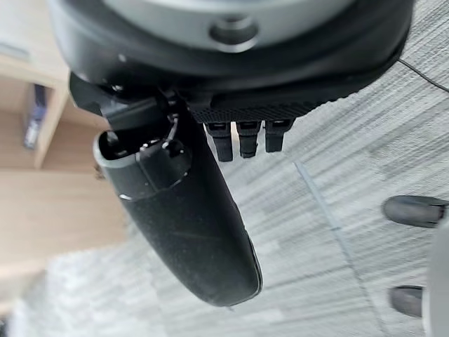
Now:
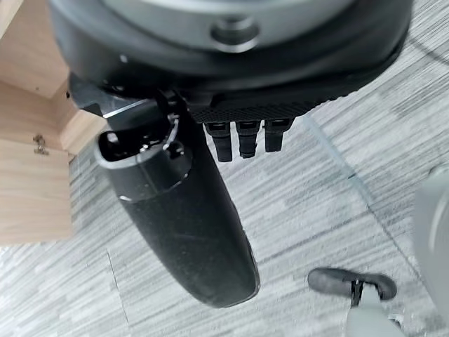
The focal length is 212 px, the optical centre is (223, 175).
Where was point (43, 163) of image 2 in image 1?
[102, 184]
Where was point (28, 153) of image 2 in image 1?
[91, 177]
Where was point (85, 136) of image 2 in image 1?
hidden
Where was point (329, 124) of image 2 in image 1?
[319, 176]
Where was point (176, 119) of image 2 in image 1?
on the gripper
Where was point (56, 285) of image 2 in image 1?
[115, 273]
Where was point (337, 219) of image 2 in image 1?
[320, 266]
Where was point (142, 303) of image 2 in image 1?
[171, 301]
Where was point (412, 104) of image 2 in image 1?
[401, 165]
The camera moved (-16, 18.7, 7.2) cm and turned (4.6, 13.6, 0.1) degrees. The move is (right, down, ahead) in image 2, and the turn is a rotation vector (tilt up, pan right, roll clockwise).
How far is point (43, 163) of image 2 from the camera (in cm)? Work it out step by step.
In image 1: (102, 184)
Lens distortion: small
Corrected for the turn = (102, 184) rotated by (-4.6, -13.6, -0.1) degrees = (22, 205)
Disparity in y = 205 − 163 = 42 px
Pixels from centre = 205 − 175 = 30 px
Depth = (focal length × move down − pixels from centre × move ahead) / disparity = (212 × 18.7 − 30 × 7.2) / 42 = (3964.4 − 216) / 42 = 3748.4 / 42 = 89.2 cm
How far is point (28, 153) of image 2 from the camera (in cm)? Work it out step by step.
In image 1: (91, 177)
Lens distortion: small
Corrected for the turn = (91, 177) rotated by (-4.6, -13.6, -0.1) degrees = (6, 197)
Disparity in y = 197 − 153 = 44 px
Pixels from centre = 197 − 175 = 22 px
Depth = (focal length × move down − pixels from centre × move ahead) / disparity = (212 × 18.7 − 22 × 7.2) / 44 = (3964.4 − 158.4) / 44 = 3806 / 44 = 86.5 cm
